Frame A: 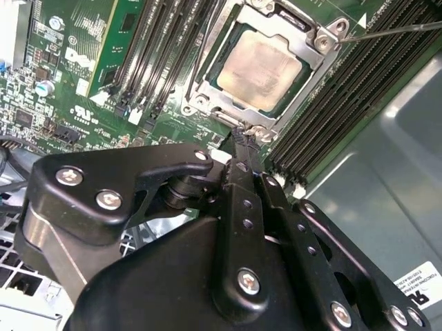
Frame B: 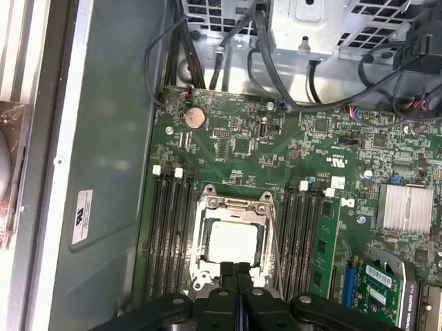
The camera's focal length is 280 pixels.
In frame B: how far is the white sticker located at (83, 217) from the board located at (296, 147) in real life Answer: ~19.3cm
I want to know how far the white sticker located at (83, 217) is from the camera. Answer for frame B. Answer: ~15.9cm
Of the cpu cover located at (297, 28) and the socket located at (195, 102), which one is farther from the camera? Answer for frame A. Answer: the socket
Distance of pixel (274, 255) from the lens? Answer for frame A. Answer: ~8.6cm
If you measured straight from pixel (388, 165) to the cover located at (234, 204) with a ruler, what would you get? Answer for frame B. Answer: ~15.4cm
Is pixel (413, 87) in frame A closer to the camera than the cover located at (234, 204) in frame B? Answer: yes
